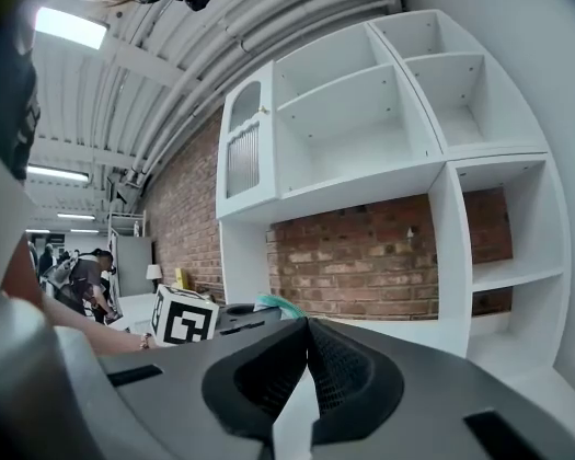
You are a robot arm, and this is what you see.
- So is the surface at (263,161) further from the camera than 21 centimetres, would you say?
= yep
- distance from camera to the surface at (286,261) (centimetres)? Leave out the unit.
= 80
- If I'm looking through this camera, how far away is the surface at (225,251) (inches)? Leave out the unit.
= 24
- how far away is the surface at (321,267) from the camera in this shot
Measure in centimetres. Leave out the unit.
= 70
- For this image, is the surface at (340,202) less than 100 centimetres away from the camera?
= yep
